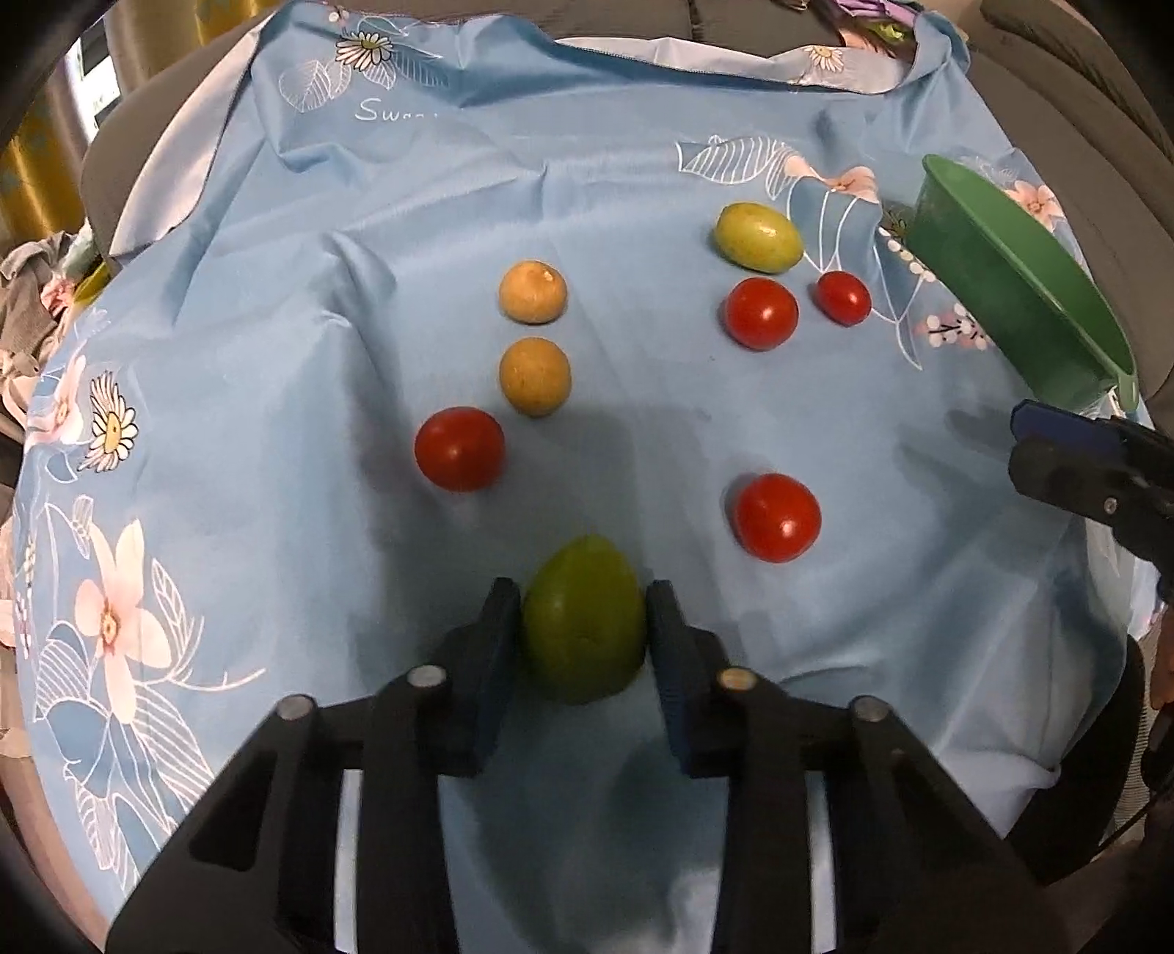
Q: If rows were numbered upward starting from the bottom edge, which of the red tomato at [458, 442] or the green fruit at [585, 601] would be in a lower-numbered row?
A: the green fruit
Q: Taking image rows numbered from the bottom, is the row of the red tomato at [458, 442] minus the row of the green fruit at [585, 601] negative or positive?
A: positive
